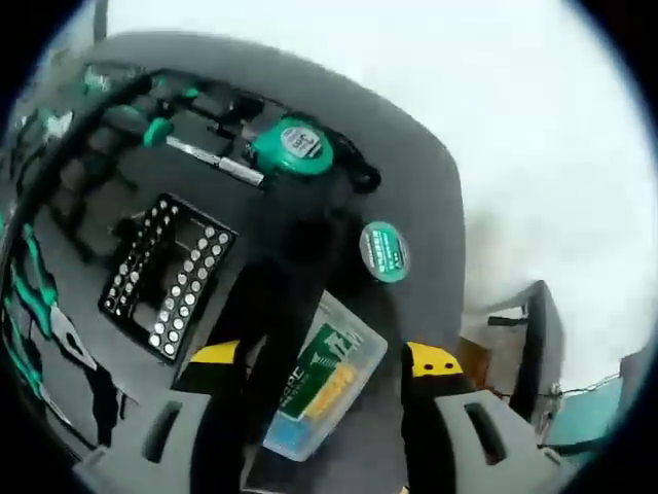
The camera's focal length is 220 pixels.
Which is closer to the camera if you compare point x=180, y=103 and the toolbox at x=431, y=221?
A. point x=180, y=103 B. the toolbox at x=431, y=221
A. point x=180, y=103
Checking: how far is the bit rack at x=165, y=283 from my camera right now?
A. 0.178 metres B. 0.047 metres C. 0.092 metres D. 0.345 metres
C. 0.092 metres
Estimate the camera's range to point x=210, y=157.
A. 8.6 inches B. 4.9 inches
B. 4.9 inches
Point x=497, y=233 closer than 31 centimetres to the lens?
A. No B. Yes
A. No
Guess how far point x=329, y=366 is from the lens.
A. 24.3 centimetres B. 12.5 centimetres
B. 12.5 centimetres
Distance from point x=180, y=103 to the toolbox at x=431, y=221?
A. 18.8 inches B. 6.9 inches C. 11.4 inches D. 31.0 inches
C. 11.4 inches
